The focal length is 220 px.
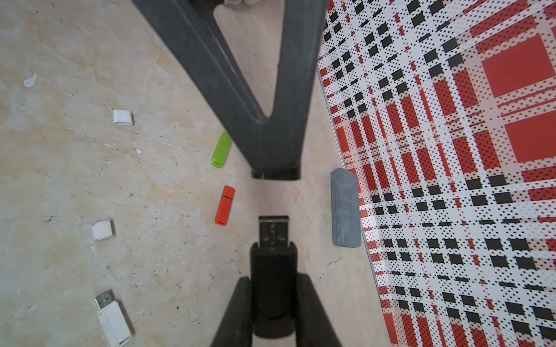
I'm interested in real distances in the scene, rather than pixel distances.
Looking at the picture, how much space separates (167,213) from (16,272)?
135mm

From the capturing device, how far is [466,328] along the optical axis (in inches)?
19.11

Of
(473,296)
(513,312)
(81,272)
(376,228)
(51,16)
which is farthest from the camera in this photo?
(376,228)

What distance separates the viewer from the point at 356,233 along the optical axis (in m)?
0.497

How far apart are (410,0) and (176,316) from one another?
68.3cm

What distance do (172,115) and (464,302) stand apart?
2.158 feet

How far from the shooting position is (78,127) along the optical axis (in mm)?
246

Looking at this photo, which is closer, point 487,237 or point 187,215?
point 187,215

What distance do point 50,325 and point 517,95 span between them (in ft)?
2.276

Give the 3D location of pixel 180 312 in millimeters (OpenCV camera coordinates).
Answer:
(-121, 160, 274)

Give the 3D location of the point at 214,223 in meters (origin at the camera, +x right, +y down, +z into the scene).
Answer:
(-0.094, 0.068, 0.327)

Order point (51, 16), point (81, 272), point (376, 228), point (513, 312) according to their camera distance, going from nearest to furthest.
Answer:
1. point (81, 272)
2. point (51, 16)
3. point (513, 312)
4. point (376, 228)

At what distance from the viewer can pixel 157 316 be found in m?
0.259

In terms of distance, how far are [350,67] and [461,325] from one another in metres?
0.610

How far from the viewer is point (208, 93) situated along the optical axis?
0.199 feet

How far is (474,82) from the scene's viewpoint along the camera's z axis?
425 mm

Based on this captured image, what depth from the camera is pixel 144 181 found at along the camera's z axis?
27.9 cm

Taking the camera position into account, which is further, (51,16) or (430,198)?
(430,198)

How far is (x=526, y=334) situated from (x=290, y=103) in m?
0.640

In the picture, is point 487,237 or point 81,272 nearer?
point 81,272

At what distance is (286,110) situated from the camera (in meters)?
0.063

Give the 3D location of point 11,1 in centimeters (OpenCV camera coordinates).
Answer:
(-29.2, -17.5, 22.9)

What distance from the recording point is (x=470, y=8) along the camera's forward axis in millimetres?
411
